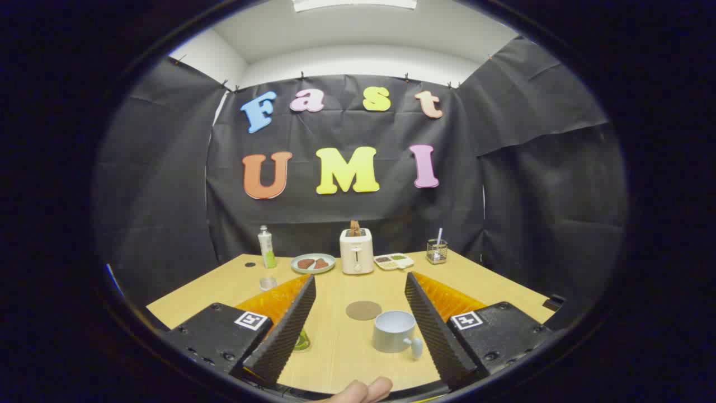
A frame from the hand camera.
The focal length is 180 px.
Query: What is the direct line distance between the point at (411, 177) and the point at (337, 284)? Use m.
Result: The distance of the point at (411, 177) from the point at (337, 284) is about 0.754 m.
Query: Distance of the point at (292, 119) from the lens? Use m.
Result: The estimated depth of the point at (292, 119) from the camera is 0.950 m.
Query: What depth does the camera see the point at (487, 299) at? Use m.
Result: Measured from the camera, the point at (487, 299) is 0.323 m away.
